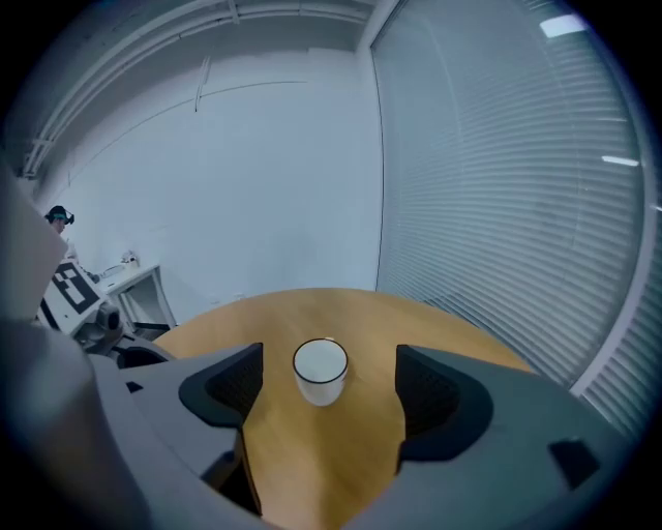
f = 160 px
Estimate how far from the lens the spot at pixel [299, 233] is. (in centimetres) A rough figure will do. 82cm
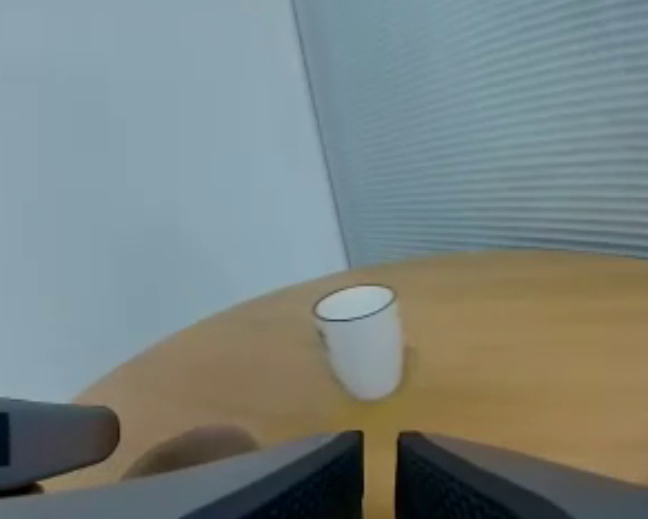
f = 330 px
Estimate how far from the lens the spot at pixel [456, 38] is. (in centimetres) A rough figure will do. 59cm
